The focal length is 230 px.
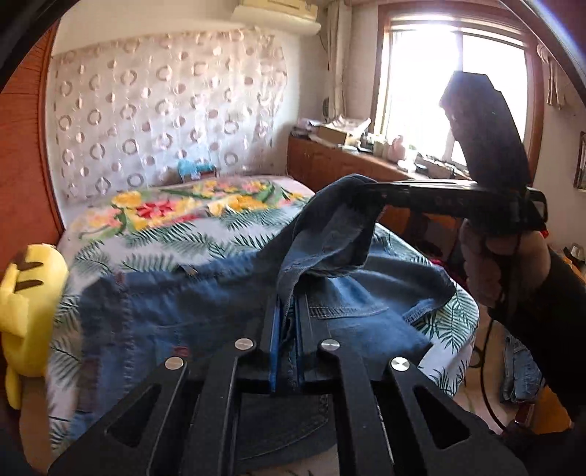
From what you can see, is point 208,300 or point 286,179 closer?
point 208,300

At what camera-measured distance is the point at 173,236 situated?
38.9cm

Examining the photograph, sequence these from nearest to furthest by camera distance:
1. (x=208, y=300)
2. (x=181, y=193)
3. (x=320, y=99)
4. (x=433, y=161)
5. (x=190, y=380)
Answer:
(x=190, y=380)
(x=208, y=300)
(x=181, y=193)
(x=433, y=161)
(x=320, y=99)

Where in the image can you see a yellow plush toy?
[26, 307]

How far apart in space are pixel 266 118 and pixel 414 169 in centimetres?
142.6

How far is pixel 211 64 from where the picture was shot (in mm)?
1416

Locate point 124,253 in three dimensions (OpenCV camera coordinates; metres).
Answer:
(-0.291, 0.012, 0.331)

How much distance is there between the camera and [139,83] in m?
1.184

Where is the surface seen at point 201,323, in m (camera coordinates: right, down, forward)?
(-0.092, 0.082, 0.220)

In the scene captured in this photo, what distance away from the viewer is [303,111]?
209.7 cm

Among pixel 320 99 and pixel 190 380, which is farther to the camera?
pixel 320 99

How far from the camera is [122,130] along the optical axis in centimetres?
133.0

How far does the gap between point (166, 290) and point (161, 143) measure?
1918 mm

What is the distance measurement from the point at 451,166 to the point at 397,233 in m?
0.689

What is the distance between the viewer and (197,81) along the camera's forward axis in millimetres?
1449

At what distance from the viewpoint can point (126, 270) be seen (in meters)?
0.297

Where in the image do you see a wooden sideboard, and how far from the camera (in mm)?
(348, 168), 1674 mm

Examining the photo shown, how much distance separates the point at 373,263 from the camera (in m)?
0.361

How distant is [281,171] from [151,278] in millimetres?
2268
